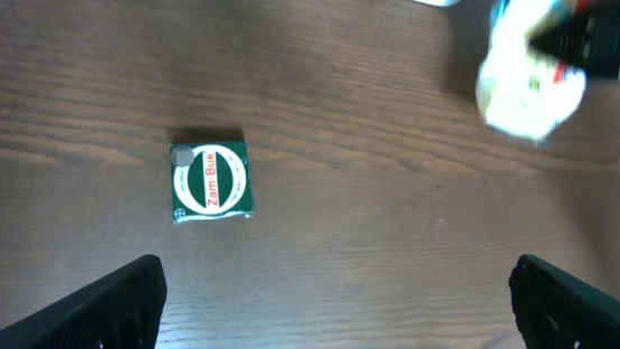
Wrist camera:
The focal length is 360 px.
Would a move to the left bring the gripper in line with the small green box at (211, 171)?
=> Yes.
How much more must the gripper move forward for its fingers to be level with the small green box?
=> 0.185 metres.
